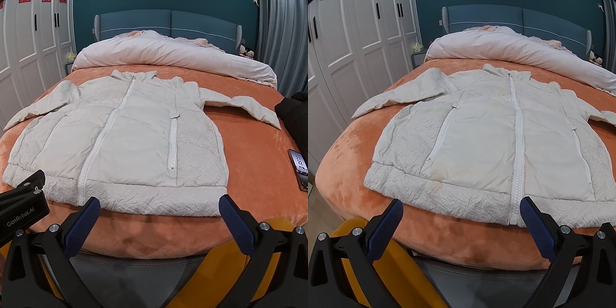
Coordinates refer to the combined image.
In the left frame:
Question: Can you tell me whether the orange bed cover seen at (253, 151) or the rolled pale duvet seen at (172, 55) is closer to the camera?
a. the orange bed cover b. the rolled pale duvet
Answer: a.

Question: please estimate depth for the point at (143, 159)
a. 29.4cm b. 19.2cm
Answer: a.

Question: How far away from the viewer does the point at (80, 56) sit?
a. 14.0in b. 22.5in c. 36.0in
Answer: c.

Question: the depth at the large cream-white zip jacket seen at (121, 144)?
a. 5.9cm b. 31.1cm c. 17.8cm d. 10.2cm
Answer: b.

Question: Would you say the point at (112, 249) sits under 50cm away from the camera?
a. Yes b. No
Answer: a.

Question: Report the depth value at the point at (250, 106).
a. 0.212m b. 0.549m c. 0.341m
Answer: b.

